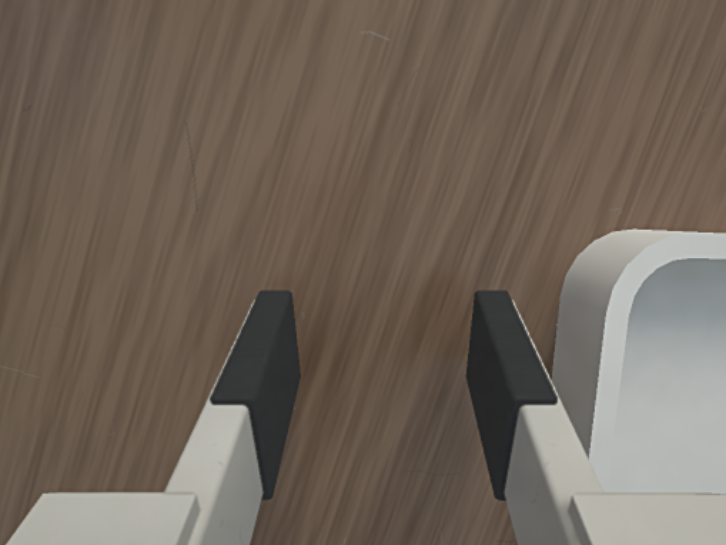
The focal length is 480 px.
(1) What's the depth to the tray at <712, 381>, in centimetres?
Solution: I'd say 11.1 centimetres.
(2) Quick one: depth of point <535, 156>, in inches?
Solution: About 4.0 inches.
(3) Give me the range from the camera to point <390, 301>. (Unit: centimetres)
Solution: It's 10.3 centimetres away.
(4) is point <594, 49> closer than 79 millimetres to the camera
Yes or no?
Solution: no
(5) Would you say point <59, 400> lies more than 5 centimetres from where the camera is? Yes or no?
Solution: yes
